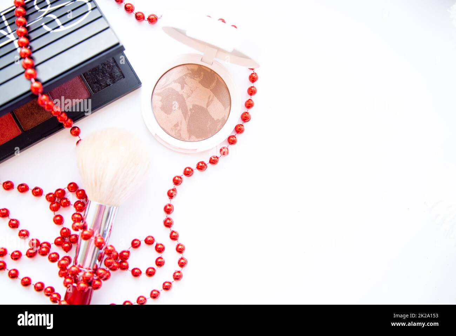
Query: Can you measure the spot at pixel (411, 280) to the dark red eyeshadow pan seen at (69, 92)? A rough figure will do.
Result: Roughly 34 cm
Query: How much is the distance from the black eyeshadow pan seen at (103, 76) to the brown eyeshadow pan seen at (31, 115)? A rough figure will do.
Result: Roughly 7 cm
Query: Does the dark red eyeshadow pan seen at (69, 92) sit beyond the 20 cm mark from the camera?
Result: Yes
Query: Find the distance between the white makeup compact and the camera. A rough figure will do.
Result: Roughly 37 cm
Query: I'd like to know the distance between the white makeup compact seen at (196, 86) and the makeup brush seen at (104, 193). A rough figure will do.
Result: Roughly 12 cm
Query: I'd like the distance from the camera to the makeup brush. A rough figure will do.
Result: Roughly 32 cm
